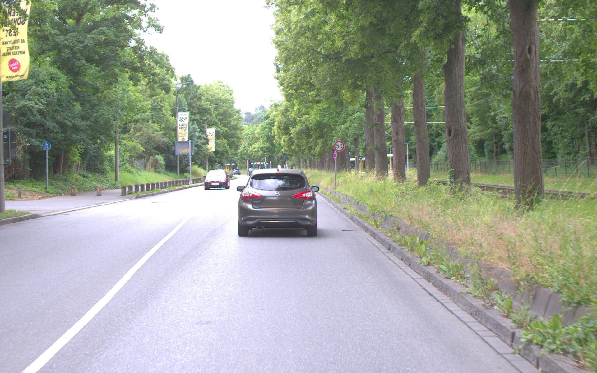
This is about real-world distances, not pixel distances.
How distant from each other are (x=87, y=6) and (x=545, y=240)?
54449 millimetres

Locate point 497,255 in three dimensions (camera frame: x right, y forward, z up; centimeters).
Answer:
(211, 1113, -75)

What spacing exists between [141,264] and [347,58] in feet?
75.1

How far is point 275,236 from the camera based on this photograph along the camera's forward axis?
2405cm

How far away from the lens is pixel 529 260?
10679 mm

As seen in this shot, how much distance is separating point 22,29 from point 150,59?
31160mm

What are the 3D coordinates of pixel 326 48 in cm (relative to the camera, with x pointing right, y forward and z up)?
(107, 3856, 484)

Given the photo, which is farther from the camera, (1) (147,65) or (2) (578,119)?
(2) (578,119)

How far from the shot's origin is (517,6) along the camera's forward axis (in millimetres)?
20913

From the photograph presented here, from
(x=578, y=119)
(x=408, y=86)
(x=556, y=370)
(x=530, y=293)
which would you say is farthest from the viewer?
(x=578, y=119)

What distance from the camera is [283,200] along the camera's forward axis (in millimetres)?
22554

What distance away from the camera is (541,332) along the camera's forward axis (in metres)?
8.58

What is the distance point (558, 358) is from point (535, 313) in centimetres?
208

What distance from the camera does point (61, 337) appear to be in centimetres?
970

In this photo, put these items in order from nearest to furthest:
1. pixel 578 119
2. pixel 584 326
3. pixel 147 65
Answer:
pixel 584 326 < pixel 147 65 < pixel 578 119

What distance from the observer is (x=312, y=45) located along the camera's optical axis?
3848 centimetres

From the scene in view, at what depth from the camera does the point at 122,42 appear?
6306 cm

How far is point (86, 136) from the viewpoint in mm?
58701

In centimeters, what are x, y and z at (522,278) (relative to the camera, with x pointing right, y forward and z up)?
(229, 1076, -96)

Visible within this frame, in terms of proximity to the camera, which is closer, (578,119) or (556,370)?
(556,370)

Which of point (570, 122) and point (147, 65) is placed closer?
point (147, 65)

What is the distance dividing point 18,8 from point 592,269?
27.8 meters

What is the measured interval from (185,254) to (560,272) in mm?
10306
